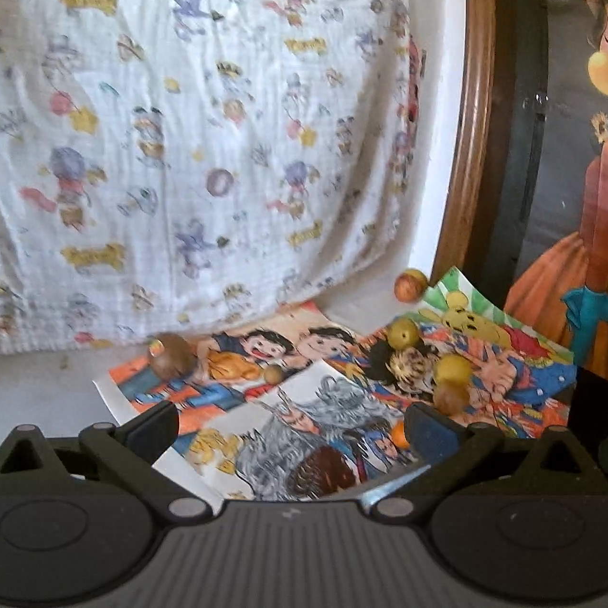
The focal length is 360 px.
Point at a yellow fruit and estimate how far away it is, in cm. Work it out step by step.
Location: (403, 335)
Edge pixels: (387, 338), (418, 327)
Size in the image = sqrt((418 - 387)**2 + (338 - 327)**2) = 33 px
True size ~ 5.4 cm
Depth = focal length * true size / size in the image = 360 * 5.4 / 33 = 58.9 cm
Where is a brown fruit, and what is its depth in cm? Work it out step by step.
Location: (170, 357)
Edge pixels: (168, 333), (175, 379)
Size in the image = sqrt((175 - 168)**2 + (379 - 333)**2) = 47 px
True size ~ 5.9 cm
Depth = focal length * true size / size in the image = 360 * 5.9 / 47 = 45.2 cm
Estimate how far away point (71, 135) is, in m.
0.27
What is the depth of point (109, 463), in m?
0.07
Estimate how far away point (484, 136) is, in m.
0.64
